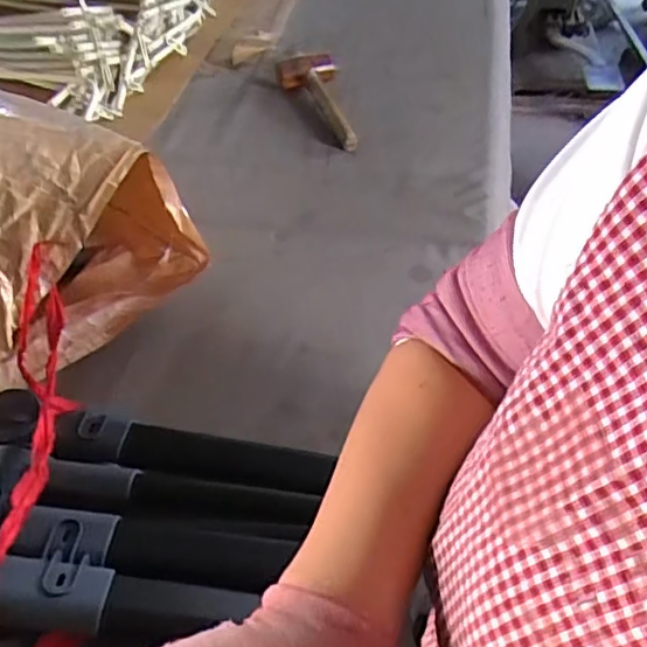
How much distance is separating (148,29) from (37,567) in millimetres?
1062

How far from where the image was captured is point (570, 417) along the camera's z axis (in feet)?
0.779

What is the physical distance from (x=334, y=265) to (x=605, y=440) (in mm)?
708

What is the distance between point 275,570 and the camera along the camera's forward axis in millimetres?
595

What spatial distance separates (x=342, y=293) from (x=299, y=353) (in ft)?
0.362

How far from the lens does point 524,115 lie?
8.196 feet

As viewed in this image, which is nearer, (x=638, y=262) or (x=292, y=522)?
(x=638, y=262)

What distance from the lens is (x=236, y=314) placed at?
2.797 feet

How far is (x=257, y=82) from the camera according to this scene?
4.158 feet

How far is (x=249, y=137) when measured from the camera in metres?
1.098

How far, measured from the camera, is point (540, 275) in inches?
12.14

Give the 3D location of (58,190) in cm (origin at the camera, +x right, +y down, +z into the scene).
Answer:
(-27.0, -13.6, 69.7)

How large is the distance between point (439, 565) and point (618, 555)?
0.105 meters

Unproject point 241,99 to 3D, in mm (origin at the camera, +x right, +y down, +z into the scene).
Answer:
(-150, -407, 1236)

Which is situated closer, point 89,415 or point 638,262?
point 638,262

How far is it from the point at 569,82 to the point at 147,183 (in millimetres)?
2272

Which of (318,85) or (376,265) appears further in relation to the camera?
(318,85)

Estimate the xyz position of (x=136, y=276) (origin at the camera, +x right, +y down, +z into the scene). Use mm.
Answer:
(-251, -64, 912)

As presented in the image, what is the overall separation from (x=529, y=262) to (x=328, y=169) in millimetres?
782

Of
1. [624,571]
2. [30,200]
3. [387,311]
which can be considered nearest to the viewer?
[624,571]

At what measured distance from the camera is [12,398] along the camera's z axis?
744 millimetres

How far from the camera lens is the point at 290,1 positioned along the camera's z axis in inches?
63.28

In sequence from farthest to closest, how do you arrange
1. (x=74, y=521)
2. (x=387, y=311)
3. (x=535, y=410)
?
(x=387, y=311) > (x=74, y=521) > (x=535, y=410)
